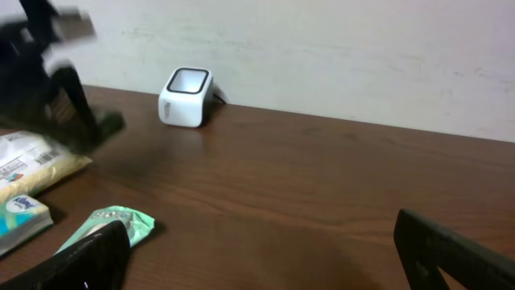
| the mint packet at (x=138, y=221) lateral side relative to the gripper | left |
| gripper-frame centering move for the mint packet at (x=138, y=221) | left by 125 mm, down by 120 mm |
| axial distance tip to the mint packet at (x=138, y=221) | 145 mm |
